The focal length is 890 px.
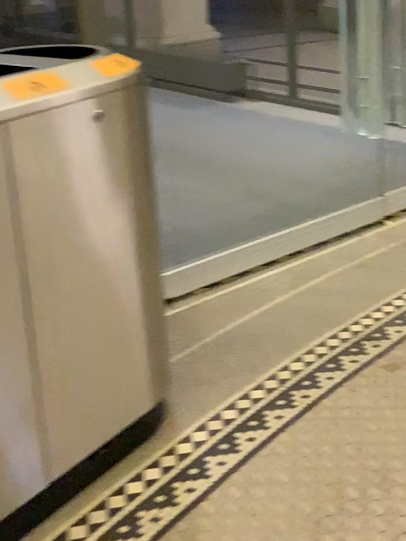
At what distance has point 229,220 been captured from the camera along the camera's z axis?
12.7 ft

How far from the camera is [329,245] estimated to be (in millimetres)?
3583

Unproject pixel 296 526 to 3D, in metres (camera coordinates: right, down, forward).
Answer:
(0.21, 0.57, 2.06)

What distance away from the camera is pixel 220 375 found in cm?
270

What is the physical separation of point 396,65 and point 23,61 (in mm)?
2155

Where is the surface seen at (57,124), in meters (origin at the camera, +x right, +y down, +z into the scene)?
(-0.32, -0.32, 1.96)

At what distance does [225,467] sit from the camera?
2.28 meters

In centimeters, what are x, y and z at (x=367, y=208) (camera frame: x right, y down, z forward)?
(71, -27, 381)

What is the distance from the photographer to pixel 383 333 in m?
2.88

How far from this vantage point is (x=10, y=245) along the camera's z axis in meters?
1.92

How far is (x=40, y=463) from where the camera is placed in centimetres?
215

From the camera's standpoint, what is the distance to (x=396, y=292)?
10.3 ft

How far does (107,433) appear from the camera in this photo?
2.34 metres
